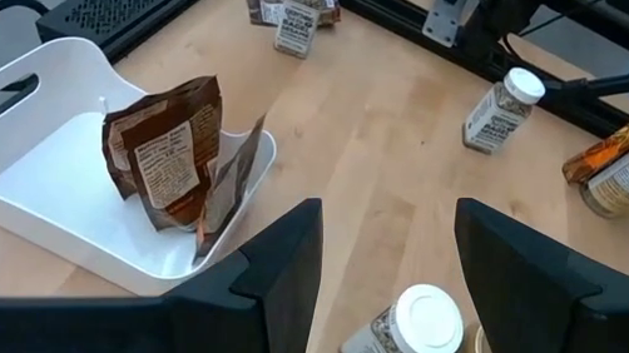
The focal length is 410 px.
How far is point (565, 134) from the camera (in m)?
0.602
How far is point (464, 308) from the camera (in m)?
0.377
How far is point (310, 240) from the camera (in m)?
0.088
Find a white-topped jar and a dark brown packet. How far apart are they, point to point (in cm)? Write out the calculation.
White-topped jar: at (501, 112), depth: about 46.2 cm
Dark brown packet: at (173, 140), depth: about 26.6 cm
Difference across the image: about 29.1 cm
Depth difference = 46.2 - 26.6 = 19.6 cm
Distance = sqrt(difference across the image^2 + depth difference^2) = sqrt(29.1^2 + 19.6^2) = 35.1 cm
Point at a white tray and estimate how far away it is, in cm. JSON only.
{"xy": [25, 162], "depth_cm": 32.4}
